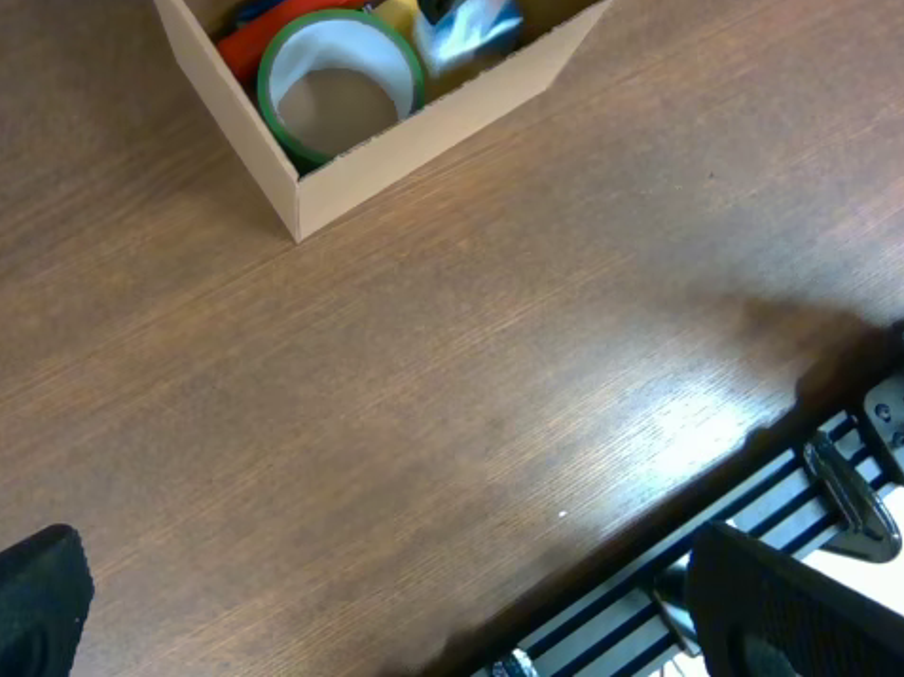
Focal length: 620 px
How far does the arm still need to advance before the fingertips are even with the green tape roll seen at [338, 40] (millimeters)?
313 mm.
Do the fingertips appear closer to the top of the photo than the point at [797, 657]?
Yes.
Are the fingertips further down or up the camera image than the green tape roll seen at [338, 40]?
Down.
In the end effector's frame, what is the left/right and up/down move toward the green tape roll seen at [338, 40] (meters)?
Left: 0.033 m, up: 0.070 m.
